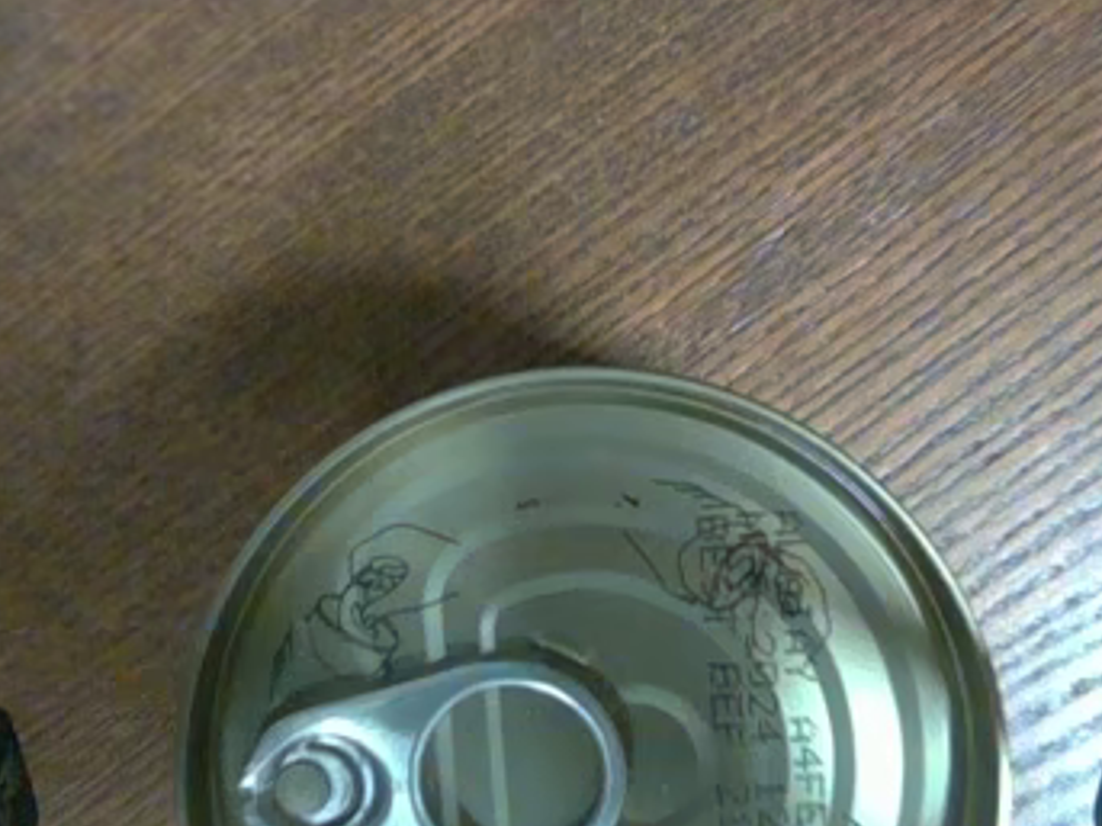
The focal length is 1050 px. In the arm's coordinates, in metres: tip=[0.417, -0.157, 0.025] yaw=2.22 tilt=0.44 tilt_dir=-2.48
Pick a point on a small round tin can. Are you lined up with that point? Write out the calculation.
Small round tin can: pixel (595, 705)
Where the gripper would land: (566, 757)
Offset right in the picture ≈ 0.003 m
Offset up in the picture ≈ 0.005 m
Picture right, in the arm's axes = (cos(yaw), sin(yaw)) = (cos(2.22), sin(2.22)) = (-0.605, 0.797)
Picture up, in the arm's axes = (-sin(yaw), cos(yaw)) = (-0.797, -0.605)
Move = offset right × picture right + offset up × picture up = 0.003 × (-0.605, 0.797) + 0.005 × (-0.797, -0.605) = (-0.006, -0.001) m
Goal = tip + move = (0.417, -0.157) + (-0.006, -0.001) = (0.411, -0.158) m
Distance to move = √((-0.006)² + (-0.001)²) = 0.006 m
Lined up (within 0.02 m)? 0.006 < 0.02, so yes
